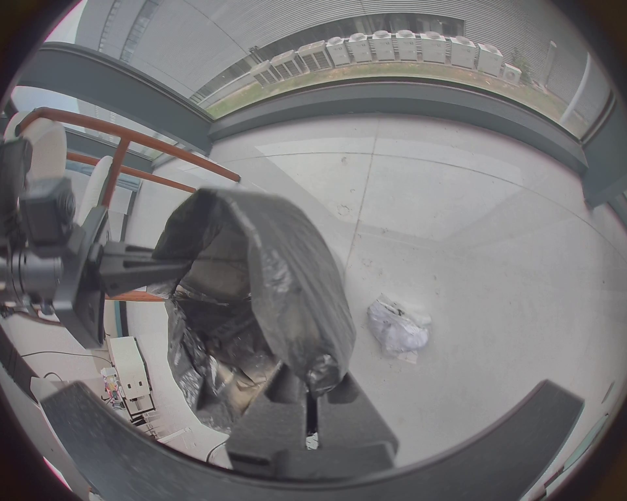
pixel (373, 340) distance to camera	32.7 cm
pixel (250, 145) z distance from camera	55.9 cm
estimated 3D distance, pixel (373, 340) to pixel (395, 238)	22.3 cm
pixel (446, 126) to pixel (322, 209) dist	38.4 cm
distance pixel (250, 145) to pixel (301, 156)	26.1 cm
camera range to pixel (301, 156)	45.3 cm
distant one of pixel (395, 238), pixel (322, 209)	Pixel (322, 209)
